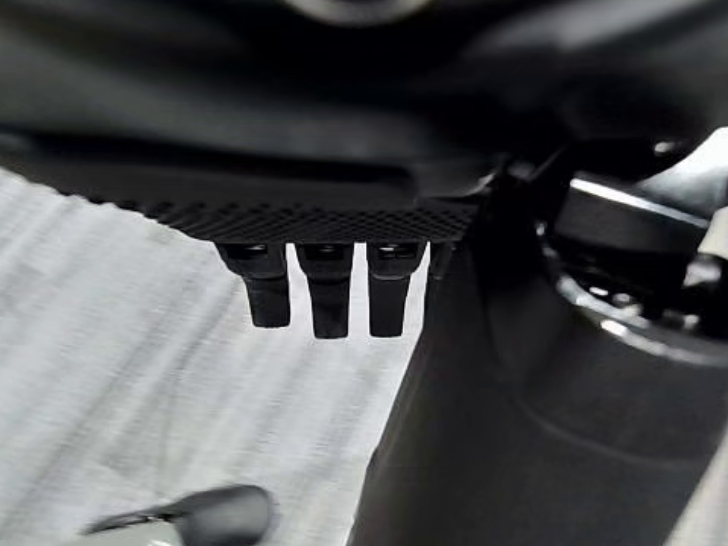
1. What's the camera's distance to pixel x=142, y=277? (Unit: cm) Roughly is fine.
Approximately 61 cm.
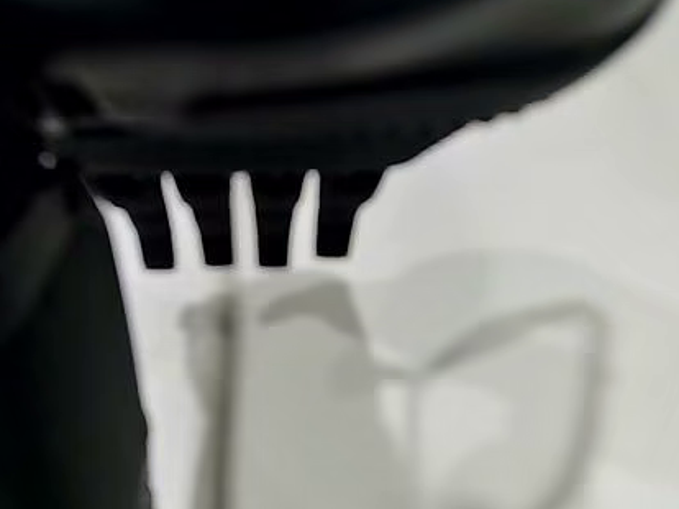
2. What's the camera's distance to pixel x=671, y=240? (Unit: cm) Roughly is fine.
Approximately 25 cm.
